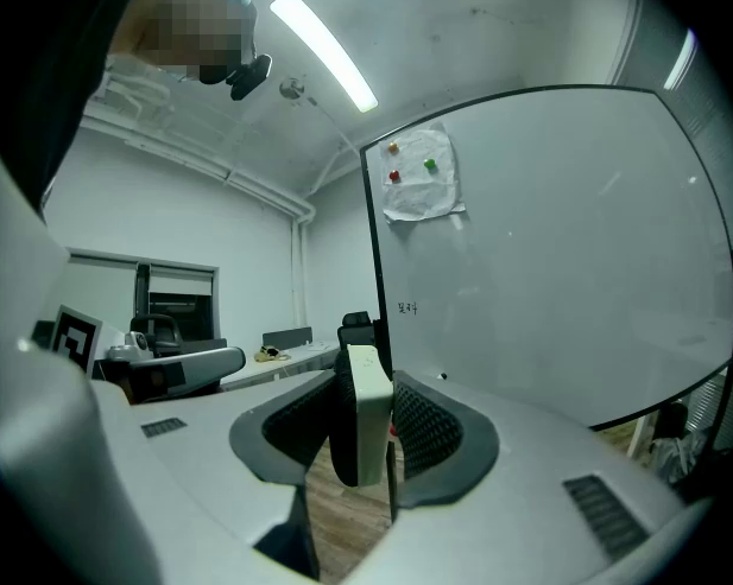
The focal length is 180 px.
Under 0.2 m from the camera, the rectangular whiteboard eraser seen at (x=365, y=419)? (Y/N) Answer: Y
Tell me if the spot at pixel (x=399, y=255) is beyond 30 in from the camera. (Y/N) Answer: N
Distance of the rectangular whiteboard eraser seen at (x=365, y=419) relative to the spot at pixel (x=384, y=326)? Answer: About 379 mm
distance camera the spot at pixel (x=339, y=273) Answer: About 2557 mm
